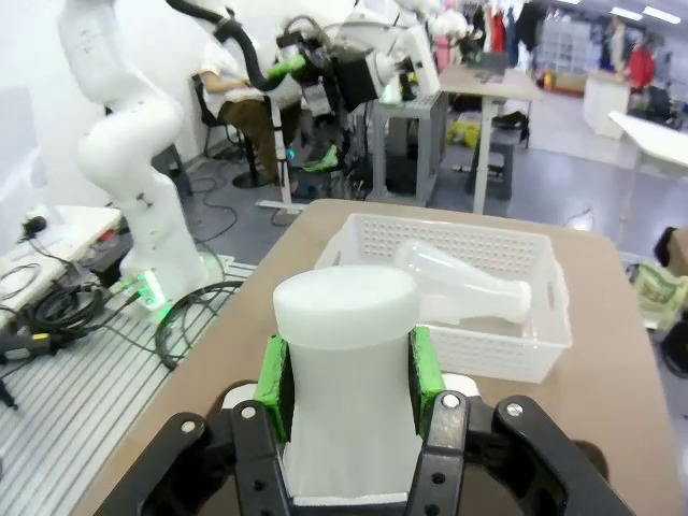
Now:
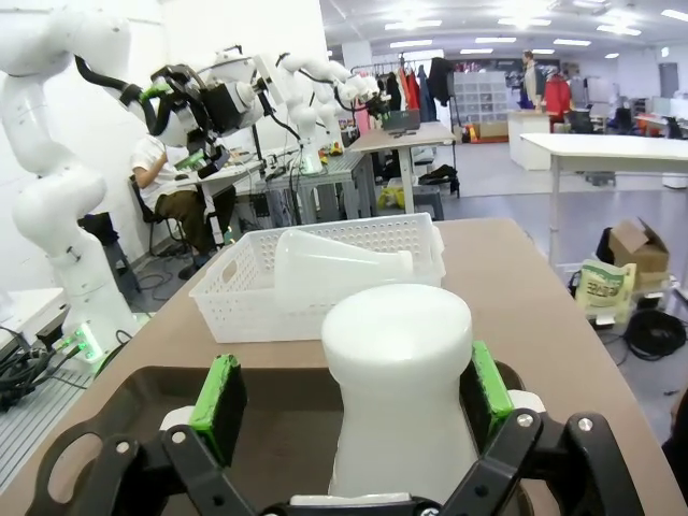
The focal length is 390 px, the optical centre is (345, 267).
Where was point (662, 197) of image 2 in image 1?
out of view
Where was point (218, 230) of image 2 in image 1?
[282, 145]
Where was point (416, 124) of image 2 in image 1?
[501, 69]
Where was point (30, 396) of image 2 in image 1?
[82, 340]
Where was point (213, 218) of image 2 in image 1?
[278, 132]
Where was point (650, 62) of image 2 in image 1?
out of view
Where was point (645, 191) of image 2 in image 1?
out of view
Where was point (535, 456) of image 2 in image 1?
on the gripper
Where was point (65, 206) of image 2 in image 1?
[138, 149]
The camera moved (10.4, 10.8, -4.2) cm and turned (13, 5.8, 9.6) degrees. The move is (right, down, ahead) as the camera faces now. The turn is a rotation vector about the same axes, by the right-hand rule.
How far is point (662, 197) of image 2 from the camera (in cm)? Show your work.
Same point in image 1: out of view, so can't triangulate
Estimated depth: about 331.6 cm
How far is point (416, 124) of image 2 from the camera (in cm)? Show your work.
Same point in image 1: (501, 69)
Lens distortion: too large to triangulate
Estimated depth: about 277.0 cm
